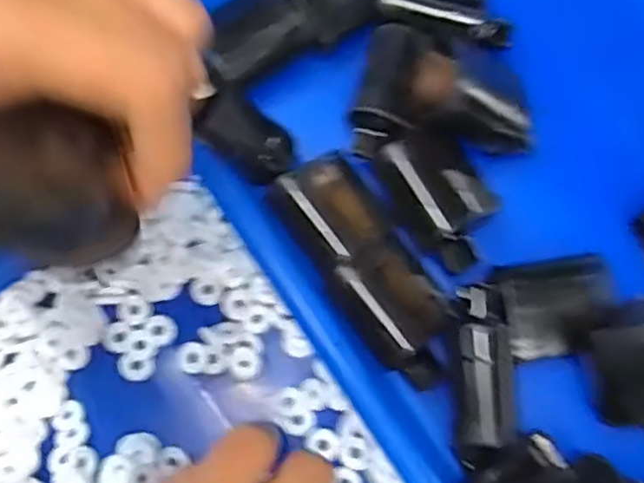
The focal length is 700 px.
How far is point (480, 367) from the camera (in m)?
0.24
